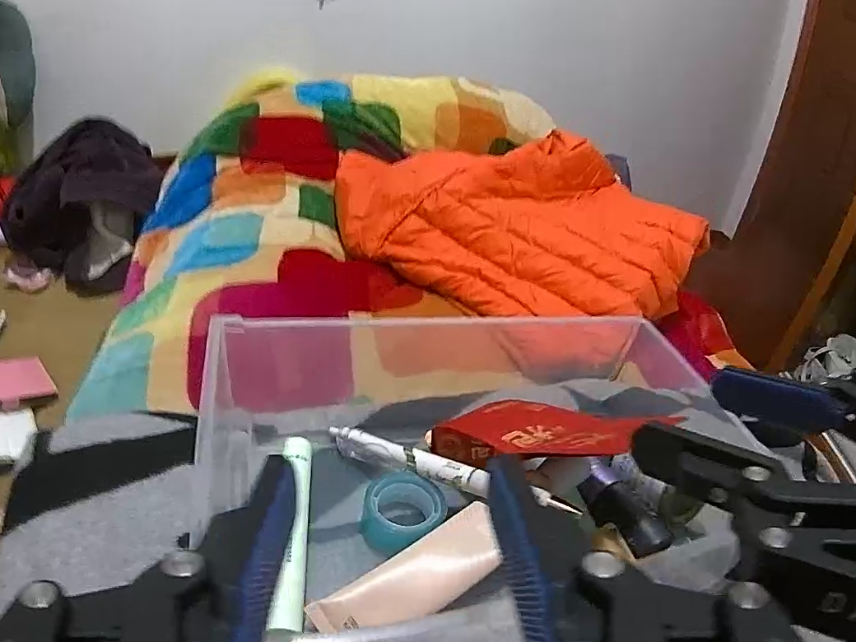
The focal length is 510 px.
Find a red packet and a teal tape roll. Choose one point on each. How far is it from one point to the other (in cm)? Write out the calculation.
Red packet: pixel (527, 439), depth ≈ 22.2 cm
Teal tape roll: pixel (403, 509), depth ≈ 22.7 cm
Gap across the image ≈ 6.5 cm
Depth gap = 22.7 - 22.2 = 0.5 cm
Distance = sqrt(gap across the image^2 + depth gap^2) = sqrt(6.5^2 + 0.5^2) = 6.5 cm
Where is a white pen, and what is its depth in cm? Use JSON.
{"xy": [420, 463], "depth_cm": 23.8}
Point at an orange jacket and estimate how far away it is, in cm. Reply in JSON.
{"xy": [510, 228], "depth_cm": 57.3}
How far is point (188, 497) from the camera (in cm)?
22.7
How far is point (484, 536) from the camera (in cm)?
20.3
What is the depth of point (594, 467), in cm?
25.4
